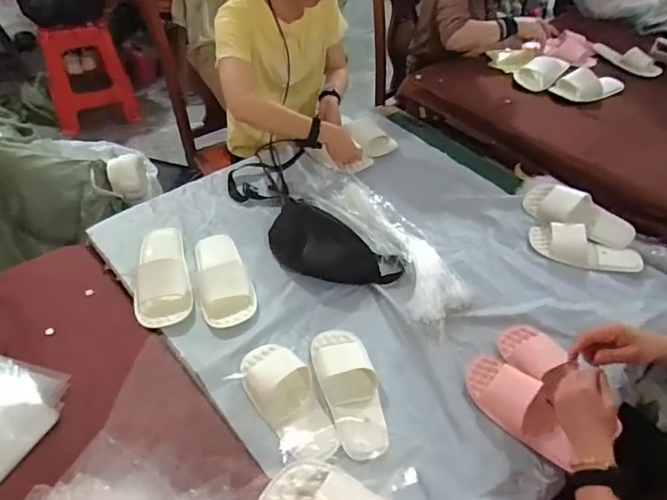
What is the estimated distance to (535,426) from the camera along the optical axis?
74.4 centimetres

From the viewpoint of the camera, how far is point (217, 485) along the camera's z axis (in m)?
0.644

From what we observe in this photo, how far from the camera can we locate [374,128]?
126.6 cm

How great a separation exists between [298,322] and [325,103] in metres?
0.617

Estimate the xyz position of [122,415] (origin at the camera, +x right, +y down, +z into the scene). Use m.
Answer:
(-0.285, 0.224, 0.654)

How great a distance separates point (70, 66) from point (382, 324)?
74.61 inches

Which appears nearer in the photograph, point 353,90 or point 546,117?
point 546,117

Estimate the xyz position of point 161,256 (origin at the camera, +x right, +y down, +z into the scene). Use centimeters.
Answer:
(-34.3, 1.3, 96.8)

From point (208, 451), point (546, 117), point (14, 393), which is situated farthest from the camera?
point (546, 117)

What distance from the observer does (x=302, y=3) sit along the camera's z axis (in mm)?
1116

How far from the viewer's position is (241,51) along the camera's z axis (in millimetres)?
1108

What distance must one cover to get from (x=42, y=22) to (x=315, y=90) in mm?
1305

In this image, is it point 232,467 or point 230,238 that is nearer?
point 232,467

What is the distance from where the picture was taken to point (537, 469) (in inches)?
28.49

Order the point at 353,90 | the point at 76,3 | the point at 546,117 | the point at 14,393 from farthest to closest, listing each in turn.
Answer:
the point at 353,90 > the point at 76,3 > the point at 546,117 > the point at 14,393

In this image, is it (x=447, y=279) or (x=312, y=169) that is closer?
(x=447, y=279)

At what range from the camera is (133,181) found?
44.69 inches

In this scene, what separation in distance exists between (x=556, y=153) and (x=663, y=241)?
342 mm

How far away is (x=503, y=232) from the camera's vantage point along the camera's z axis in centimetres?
105.4

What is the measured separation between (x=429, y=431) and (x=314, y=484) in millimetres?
309

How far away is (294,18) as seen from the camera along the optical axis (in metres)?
1.157

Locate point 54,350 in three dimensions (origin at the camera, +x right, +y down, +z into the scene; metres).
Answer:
(-0.472, 0.171, 0.821)

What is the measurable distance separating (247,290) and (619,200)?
87.7cm
